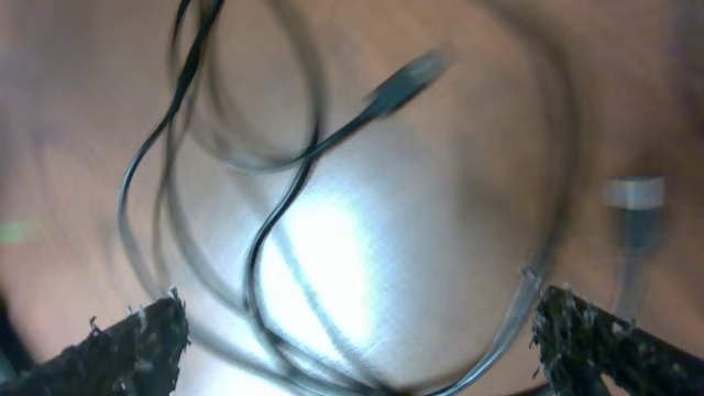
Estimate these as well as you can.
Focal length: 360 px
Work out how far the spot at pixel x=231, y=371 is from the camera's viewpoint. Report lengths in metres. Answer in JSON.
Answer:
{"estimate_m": 0.244}
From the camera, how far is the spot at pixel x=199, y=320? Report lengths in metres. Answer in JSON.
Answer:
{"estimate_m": 0.251}
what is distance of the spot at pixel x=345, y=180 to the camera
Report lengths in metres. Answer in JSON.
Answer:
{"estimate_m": 0.202}
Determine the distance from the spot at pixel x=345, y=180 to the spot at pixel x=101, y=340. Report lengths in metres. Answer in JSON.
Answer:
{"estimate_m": 0.148}
